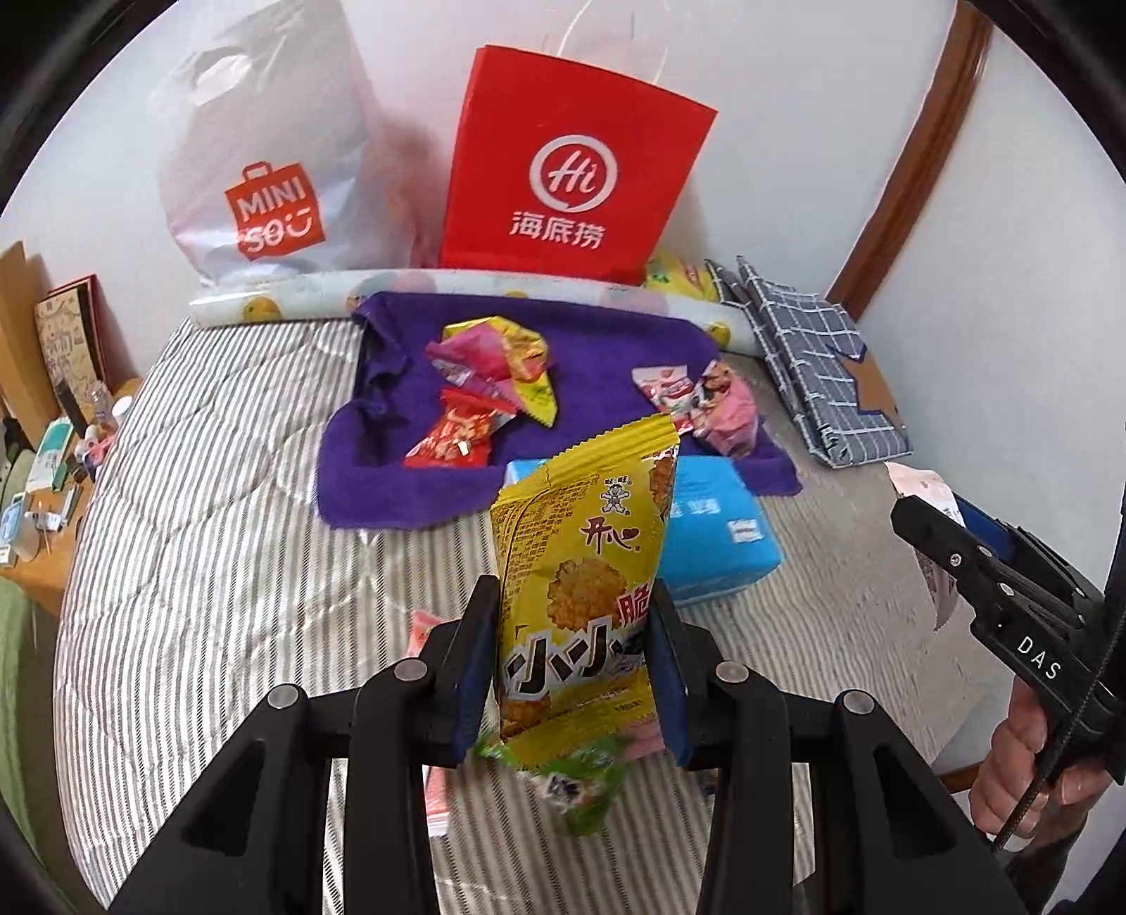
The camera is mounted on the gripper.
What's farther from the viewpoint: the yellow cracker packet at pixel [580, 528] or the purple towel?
The purple towel.

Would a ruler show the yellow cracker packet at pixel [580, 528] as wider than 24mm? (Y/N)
Y.

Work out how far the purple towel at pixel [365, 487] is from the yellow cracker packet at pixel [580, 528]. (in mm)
Approximately 173mm.

